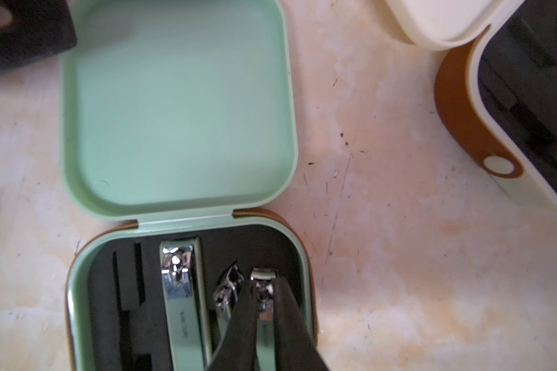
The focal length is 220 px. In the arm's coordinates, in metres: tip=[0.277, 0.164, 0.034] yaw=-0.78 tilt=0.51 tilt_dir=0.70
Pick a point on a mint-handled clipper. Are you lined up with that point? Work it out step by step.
Mint-handled clipper: pixel (264, 276)
Where the gripper would land: (261, 294)
Gap right in the image ≈ 0.002 m
Gap up in the image ≈ 0.005 m
Image right, in the arm's axes = (cos(yaw), sin(yaw)) = (cos(-0.78), sin(-0.78)) = (0.711, -0.703)
Image up, in the arm's axes = (-sin(yaw), cos(yaw)) = (0.703, 0.711)
Move = gap right × image right + gap up × image up = 0.002 × (0.711, -0.703) + 0.005 × (0.703, 0.711) = (0.005, 0.002) m
Goal = tip + move = (0.277, 0.164) + (0.005, 0.002) = (0.282, 0.166) m
Length of the move = √(0.005² + 0.002²) = 0.005 m
Lined up (within 0.02 m)? 0.005 < 0.02, so yes
